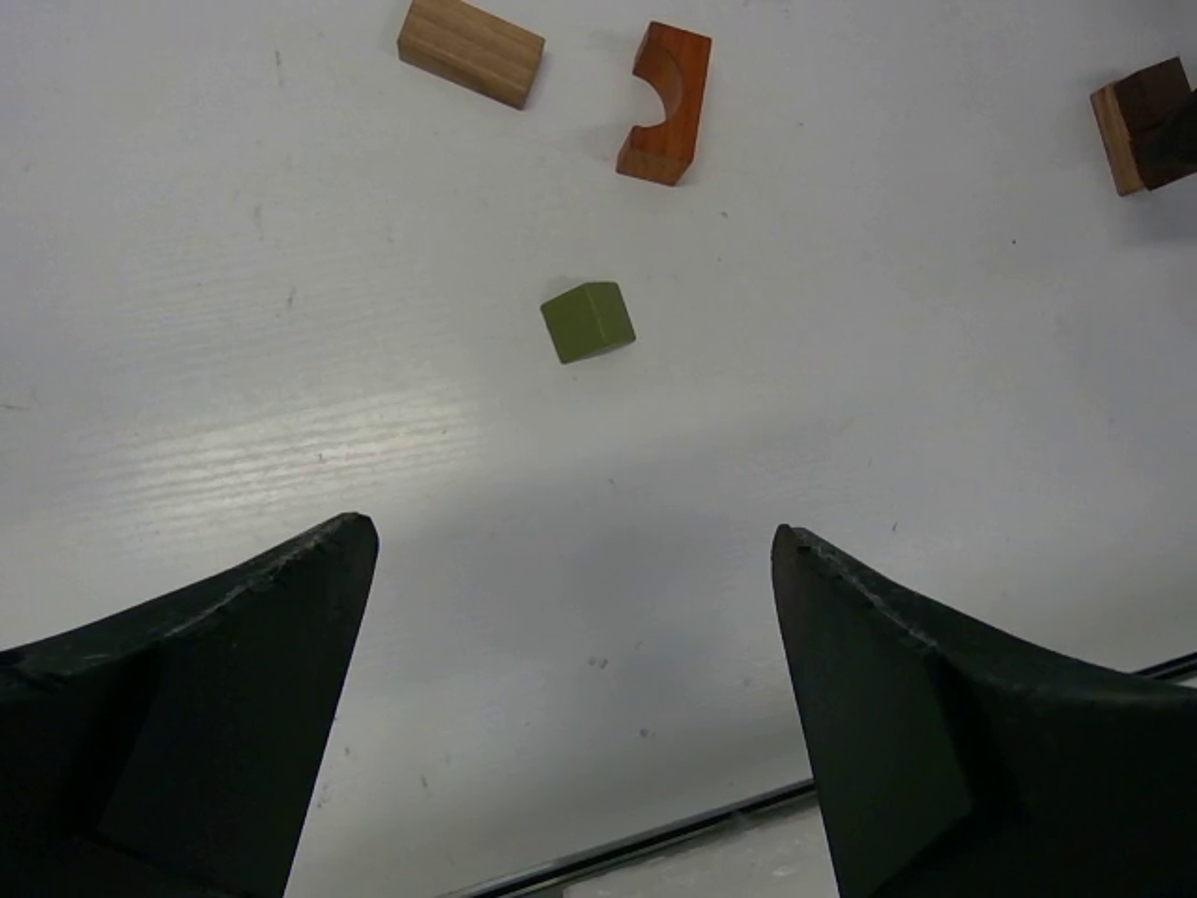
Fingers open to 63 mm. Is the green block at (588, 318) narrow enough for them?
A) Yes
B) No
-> A
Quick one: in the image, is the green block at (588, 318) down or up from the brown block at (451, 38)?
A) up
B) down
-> B
